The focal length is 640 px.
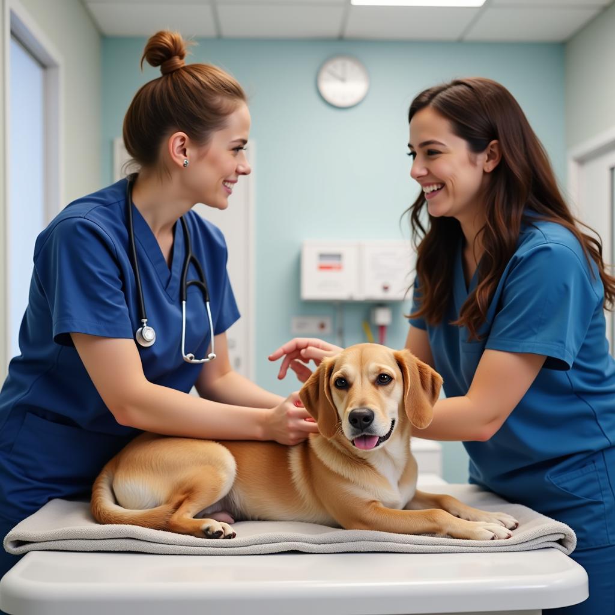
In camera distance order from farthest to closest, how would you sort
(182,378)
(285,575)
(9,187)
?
(9,187) > (182,378) > (285,575)

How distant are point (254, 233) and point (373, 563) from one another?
3.07 m

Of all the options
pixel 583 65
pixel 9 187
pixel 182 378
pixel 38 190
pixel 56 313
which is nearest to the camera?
pixel 56 313

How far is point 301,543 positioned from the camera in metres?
1.07

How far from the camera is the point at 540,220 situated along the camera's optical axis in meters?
1.37

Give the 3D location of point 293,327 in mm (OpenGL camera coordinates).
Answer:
(-87, -120, -3961)

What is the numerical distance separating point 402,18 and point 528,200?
104 inches

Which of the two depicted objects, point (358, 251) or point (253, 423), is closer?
point (253, 423)

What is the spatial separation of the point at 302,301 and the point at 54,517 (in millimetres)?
2859

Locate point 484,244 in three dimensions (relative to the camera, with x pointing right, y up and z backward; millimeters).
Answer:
(380, 135, -1381)

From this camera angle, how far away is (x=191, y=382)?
4.85 ft

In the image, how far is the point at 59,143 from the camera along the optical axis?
10.5 feet

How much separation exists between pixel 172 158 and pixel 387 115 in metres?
2.86

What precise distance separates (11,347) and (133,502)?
173 cm

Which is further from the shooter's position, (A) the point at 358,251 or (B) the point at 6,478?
(A) the point at 358,251

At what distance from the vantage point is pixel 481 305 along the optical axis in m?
1.32

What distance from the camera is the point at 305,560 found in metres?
1.04

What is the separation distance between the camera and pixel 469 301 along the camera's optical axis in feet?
4.50

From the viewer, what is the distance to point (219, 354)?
157 centimetres

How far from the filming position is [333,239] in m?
3.97

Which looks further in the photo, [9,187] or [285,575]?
[9,187]

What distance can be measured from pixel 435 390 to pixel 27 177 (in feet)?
8.07

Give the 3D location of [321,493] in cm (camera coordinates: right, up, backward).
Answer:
(3, -35, -122)
